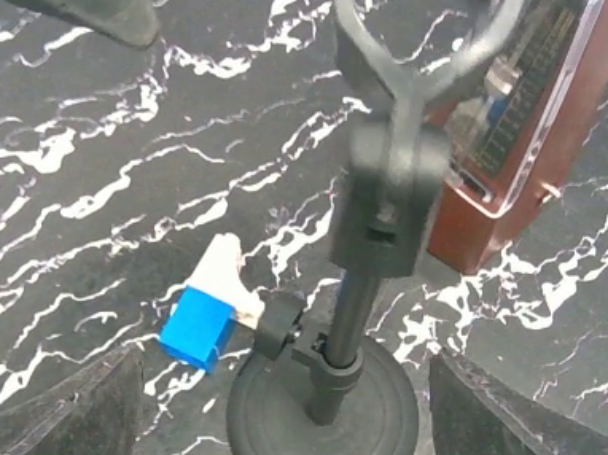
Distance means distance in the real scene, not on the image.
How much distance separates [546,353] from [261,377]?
7.18 inches

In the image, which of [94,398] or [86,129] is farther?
[86,129]

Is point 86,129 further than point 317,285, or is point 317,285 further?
point 86,129

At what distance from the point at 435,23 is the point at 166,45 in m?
0.21

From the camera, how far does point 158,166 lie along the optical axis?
45.3 centimetres

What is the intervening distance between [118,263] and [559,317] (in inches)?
11.61

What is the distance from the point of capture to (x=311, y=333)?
0.26 meters

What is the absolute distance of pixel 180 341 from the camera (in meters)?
0.36

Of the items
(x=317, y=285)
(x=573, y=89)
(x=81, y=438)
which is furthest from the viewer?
(x=317, y=285)

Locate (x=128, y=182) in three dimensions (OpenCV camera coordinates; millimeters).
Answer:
(-126, -32, 448)

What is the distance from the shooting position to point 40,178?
44.8 cm

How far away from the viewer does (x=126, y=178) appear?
448 mm

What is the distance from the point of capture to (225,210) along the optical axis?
1.438 feet

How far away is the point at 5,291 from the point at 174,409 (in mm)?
142

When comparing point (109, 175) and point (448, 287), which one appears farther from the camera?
point (109, 175)

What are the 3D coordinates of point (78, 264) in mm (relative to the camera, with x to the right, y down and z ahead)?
(-153, 26, 419)

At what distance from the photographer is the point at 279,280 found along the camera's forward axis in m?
0.42

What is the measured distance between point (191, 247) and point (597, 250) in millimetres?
277

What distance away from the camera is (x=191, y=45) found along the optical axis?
0.50 meters

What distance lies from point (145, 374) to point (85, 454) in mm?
294

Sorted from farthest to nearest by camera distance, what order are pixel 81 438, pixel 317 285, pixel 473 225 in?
pixel 317 285 > pixel 473 225 > pixel 81 438

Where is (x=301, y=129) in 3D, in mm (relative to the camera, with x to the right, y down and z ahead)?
(-2, -71, 469)

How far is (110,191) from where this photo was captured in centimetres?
44.4
